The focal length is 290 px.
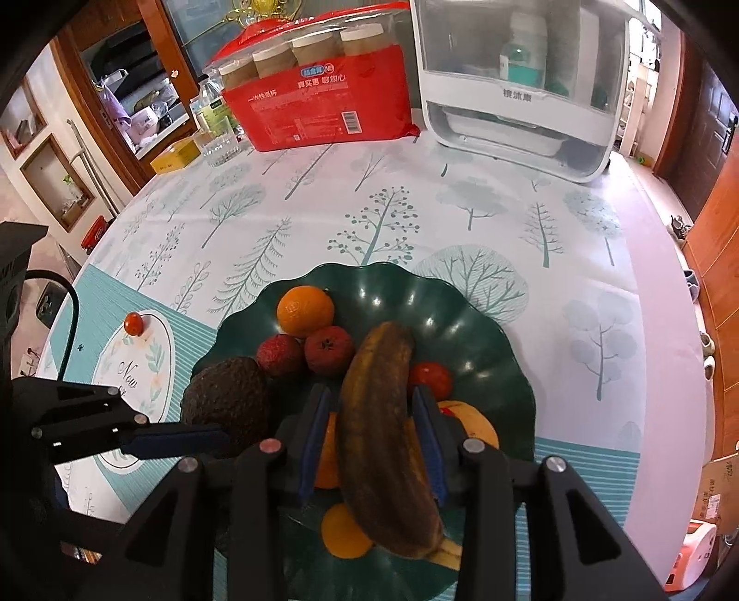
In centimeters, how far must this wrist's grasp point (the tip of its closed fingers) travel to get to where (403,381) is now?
2.2

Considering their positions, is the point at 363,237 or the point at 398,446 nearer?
the point at 398,446

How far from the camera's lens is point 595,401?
0.15 m

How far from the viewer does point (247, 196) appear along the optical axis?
1.138 ft

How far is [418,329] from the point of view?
191mm

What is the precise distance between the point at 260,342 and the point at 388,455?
141 millimetres

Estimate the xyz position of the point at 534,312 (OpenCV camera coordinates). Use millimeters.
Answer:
(129, -5, 195)

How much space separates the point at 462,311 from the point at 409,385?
61 mm

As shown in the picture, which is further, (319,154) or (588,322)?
(319,154)

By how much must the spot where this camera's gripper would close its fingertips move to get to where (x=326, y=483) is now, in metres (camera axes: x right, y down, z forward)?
(-0.025, 0.053, 0.004)

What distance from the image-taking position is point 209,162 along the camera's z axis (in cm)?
44.4

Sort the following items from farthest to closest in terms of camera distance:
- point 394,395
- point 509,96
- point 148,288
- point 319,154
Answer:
1. point 319,154
2. point 148,288
3. point 509,96
4. point 394,395

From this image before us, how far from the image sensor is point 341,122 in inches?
13.44

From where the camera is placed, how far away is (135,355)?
246 millimetres

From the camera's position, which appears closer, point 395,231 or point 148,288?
point 395,231

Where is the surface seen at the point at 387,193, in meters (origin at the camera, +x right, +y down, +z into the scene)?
(0.019, -0.139, 0.292)

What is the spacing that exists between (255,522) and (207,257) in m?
0.33

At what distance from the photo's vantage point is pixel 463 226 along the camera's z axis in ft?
0.82

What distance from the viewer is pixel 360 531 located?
0.12 meters

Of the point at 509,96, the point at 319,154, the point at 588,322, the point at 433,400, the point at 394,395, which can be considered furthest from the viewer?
the point at 319,154

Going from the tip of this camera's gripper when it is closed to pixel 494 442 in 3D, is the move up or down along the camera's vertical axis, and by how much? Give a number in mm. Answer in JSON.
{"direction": "down", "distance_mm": 23}

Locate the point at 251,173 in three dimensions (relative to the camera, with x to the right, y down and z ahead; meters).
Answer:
(-0.194, -0.234, 0.385)

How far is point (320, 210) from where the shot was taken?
29.6 centimetres

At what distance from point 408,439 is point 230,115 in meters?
0.72

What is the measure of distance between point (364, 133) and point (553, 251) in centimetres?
31.1

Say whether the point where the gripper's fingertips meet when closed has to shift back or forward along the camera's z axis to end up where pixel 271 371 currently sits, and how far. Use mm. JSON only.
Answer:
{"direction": "forward", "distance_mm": 47}

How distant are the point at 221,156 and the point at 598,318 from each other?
0.64 metres
